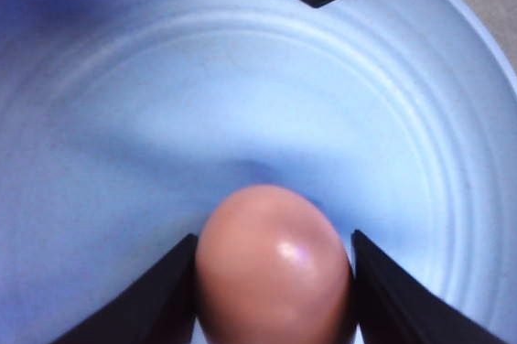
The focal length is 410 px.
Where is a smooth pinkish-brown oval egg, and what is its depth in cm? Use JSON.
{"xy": [274, 271], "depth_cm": 9.6}
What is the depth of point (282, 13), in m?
0.152
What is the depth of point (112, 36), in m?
0.142
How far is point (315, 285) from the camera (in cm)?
9.7
